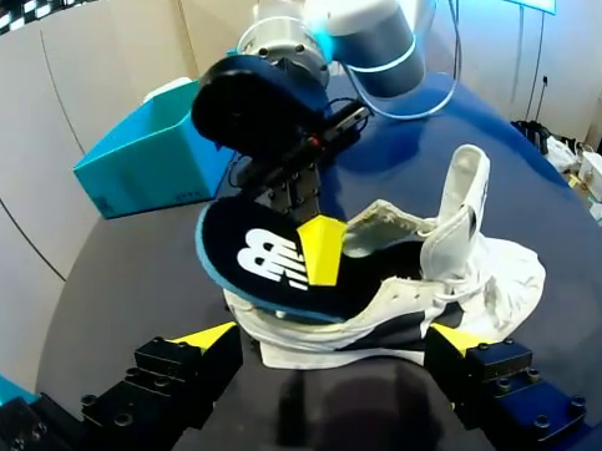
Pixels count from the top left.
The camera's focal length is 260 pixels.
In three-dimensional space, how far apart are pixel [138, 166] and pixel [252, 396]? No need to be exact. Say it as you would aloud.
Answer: Thirty-seven centimetres.
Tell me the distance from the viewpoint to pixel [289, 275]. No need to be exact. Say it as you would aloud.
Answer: Fourteen centimetres.
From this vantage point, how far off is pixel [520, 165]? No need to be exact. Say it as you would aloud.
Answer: Thirty-five centimetres.
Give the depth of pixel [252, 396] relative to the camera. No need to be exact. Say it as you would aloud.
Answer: Twenty centimetres.
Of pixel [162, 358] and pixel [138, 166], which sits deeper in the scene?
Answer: Pixel [138, 166].
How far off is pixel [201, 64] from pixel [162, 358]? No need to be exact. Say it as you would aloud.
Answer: Two hundred ninety-two centimetres.
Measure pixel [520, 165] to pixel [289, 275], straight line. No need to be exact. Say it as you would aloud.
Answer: Forty-seven centimetres.
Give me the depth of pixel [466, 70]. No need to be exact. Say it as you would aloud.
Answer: One hundred fifty-three centimetres.
